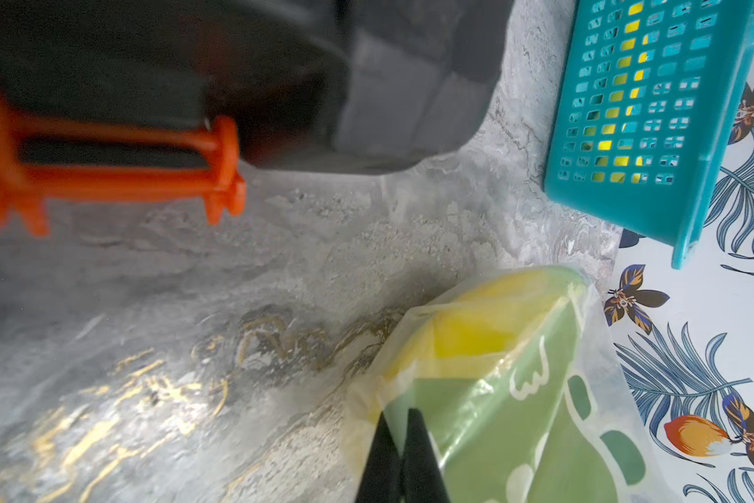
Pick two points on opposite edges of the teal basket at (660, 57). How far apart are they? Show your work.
Actual size ≈ 11.5 cm
Edges: (561, 86), (728, 136)
Size in the image = √((728 − 561)² + (136 − 86)²) = 174 px
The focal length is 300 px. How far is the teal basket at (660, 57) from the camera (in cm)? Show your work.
Distance from the camera = focal length × actual size / size in the image = 300 × 11.5 / 174 = 19.8 cm
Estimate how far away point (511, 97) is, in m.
0.21
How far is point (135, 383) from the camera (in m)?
0.09
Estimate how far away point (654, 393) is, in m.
0.61
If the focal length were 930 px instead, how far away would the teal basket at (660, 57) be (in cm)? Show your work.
Distance from the camera = focal length × actual size / size in the image = 930 × 11.5 / 174 = 61.5 cm
